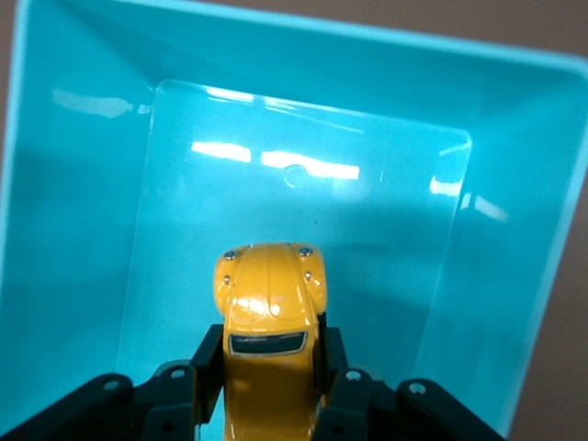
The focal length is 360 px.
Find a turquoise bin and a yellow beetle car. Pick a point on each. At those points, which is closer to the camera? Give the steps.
Turquoise bin: at (180, 132), depth ≈ 25.1 cm
Yellow beetle car: at (270, 285), depth ≈ 14.0 cm
Compare the depths: 14.0 < 25.1
Closer: yellow beetle car
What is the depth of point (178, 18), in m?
0.16
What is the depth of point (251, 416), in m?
0.13
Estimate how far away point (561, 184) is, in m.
0.15
